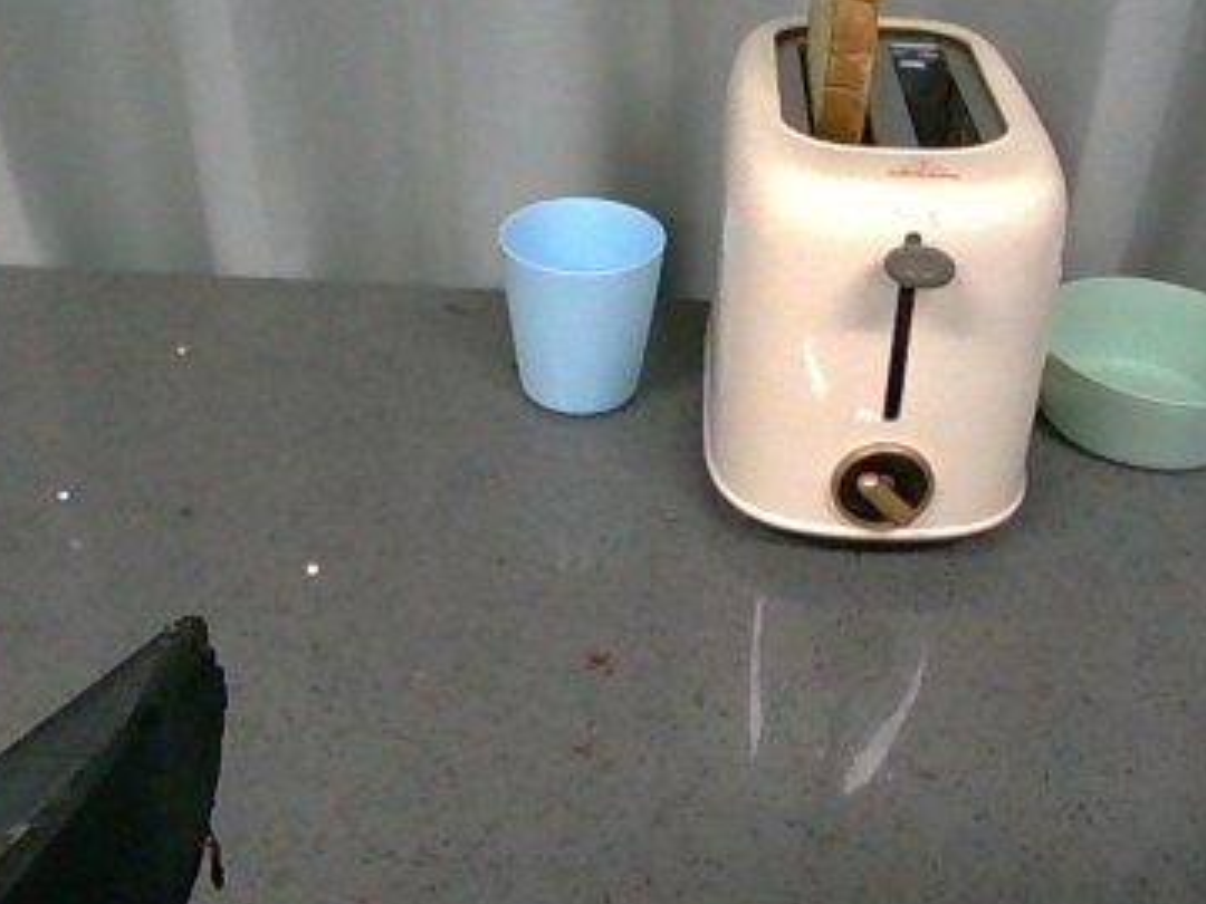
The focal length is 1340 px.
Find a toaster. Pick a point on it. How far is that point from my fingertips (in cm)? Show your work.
Where the fingertips would meet: pixel (766, 670), depth ≈ 10.2 cm
Toaster: pixel (886, 266), depth ≈ 46.9 cm
Ahead = object depth − fingertip depth = 46.9 − 10.2 = 36.7 cm
Right of the fingertips ≈ 7.4 cm
Down from the fingertips ≈ -6.4 cm
Total distance = √(ahead² + right² + down²) = √(36.7² + 7.4² + (-6.4)²) = 38.0 cm
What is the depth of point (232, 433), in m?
0.631
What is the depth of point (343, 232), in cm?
76.8
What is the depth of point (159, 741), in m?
0.085
